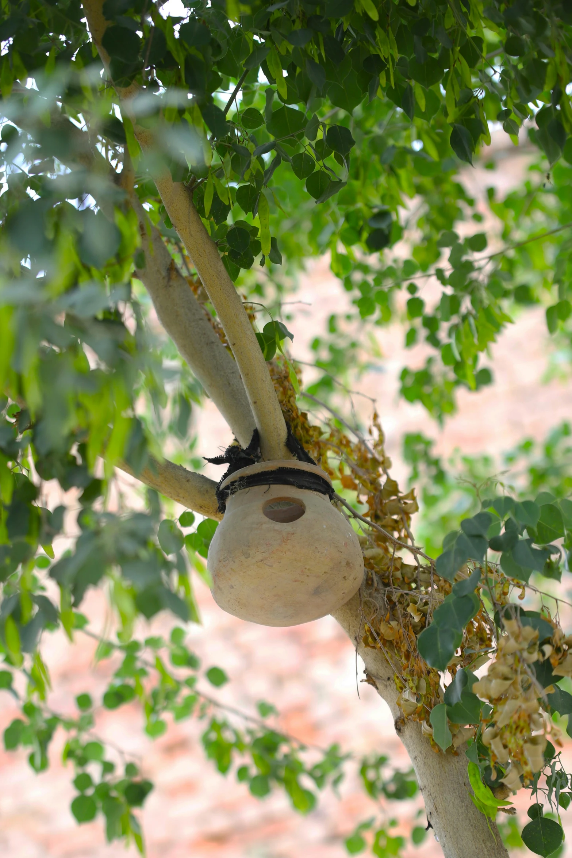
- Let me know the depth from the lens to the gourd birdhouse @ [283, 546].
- 125 cm
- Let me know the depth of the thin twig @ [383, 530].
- 139 cm
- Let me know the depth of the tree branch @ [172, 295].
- 149 cm
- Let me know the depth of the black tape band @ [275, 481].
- 132 cm
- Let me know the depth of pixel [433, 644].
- 115 cm
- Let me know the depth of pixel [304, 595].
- 128 cm
